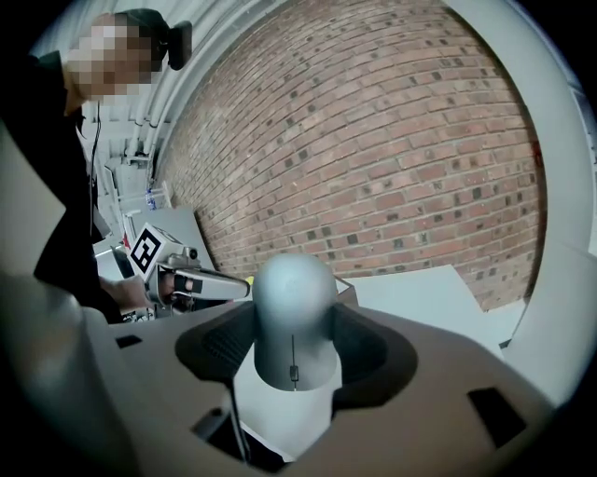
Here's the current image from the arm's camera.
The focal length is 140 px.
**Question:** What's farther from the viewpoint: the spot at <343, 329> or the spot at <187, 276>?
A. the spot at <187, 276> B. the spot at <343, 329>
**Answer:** A. the spot at <187, 276>

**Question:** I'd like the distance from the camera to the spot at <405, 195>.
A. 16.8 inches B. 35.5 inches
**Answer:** A. 16.8 inches

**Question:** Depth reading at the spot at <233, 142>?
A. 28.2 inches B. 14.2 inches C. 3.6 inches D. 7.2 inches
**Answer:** A. 28.2 inches

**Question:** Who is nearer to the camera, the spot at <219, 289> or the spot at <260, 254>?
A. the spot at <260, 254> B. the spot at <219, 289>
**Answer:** B. the spot at <219, 289>

